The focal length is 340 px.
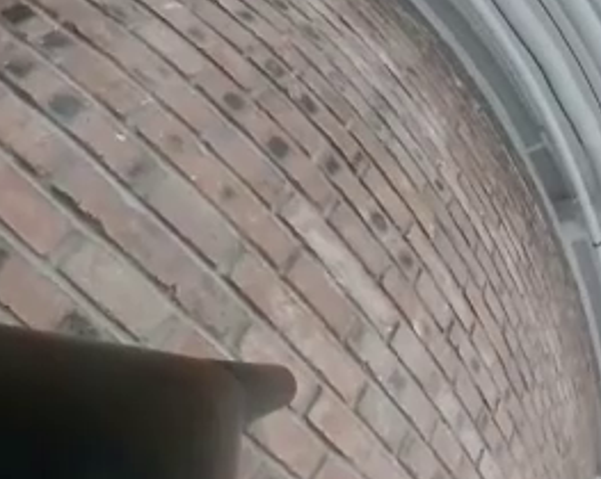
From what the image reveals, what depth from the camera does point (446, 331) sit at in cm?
60.0

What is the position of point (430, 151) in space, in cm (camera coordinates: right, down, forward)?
(27.3, -19.1, 76.9)

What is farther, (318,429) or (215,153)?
(215,153)

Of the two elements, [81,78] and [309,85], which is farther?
[309,85]

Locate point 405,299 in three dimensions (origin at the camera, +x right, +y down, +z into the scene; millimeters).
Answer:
(166, 88, 549)

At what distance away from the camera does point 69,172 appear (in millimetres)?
308

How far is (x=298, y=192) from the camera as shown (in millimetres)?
480

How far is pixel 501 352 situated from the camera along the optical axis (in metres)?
0.73

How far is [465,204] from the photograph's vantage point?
0.80 m

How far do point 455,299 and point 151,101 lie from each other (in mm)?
589

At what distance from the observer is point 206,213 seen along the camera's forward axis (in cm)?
38.4

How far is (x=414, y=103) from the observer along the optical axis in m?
0.81

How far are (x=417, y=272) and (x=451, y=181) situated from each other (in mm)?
299

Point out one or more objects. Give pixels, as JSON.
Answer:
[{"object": "dark shade", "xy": [33, 443]}]

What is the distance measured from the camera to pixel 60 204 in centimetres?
29.1

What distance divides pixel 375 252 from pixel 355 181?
11.3 centimetres

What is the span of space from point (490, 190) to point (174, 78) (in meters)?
0.82

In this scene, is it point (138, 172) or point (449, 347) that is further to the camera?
point (449, 347)
